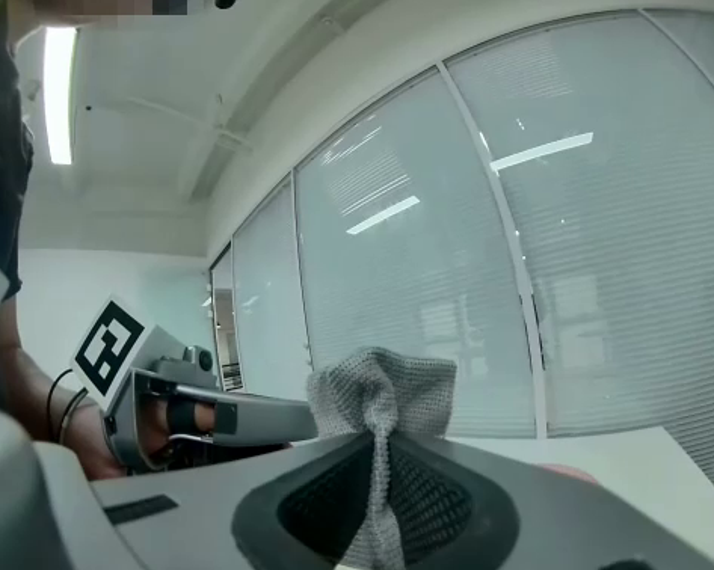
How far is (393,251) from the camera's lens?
915 mm

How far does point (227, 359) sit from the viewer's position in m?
2.288

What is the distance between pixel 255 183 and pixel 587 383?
7.721 feet

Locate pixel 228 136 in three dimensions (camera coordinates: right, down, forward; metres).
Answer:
(-1.229, -1.419, 1.900)

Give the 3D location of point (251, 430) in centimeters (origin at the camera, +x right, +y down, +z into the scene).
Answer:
(-6.5, 8.4, 11.5)

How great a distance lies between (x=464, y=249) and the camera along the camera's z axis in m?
0.731

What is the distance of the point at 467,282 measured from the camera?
2.345ft

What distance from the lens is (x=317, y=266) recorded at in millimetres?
1205

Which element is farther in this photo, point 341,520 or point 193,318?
point 193,318

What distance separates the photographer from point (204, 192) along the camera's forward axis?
8.569 ft

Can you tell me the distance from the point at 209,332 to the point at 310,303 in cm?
186.2

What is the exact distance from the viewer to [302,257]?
129.5cm

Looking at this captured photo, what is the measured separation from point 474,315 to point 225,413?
0.741m

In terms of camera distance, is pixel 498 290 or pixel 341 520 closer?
pixel 341 520

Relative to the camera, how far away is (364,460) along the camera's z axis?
0.086 metres

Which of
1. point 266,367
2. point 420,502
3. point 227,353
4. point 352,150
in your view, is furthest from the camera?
point 227,353

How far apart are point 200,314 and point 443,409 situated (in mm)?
2913

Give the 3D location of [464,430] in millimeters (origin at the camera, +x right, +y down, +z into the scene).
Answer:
(377, 519, 658)

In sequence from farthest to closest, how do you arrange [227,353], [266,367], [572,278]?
[227,353]
[266,367]
[572,278]

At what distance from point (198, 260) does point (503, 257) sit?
301.0 centimetres

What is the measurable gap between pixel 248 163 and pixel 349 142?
1358mm

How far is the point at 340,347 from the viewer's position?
3.479 feet

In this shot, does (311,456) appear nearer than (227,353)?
Yes
